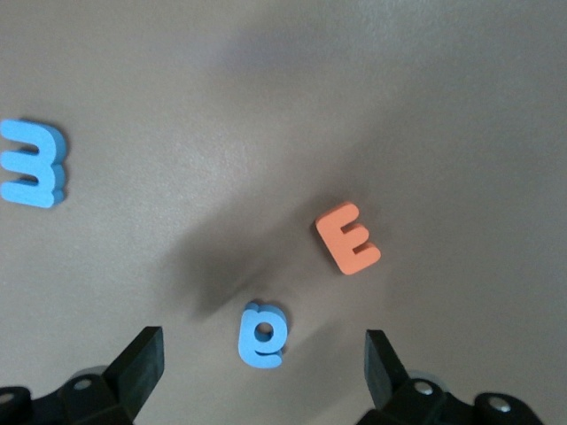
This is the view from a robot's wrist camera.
The gripper, to aim squarely at the orange letter at pixel (345, 238), must move in the image up.
The forward offset of the blue letter at pixel (259, 349) from the gripper's fingertips along the tool axis is 10 mm.
Taken left-right from the claw, the orange letter at pixel (345, 238) is located 38 mm to the right.
The sideways and vertical offset from the gripper's axis to the blue letter at pixel (259, 349) is 4 mm to the left and 7 mm down.
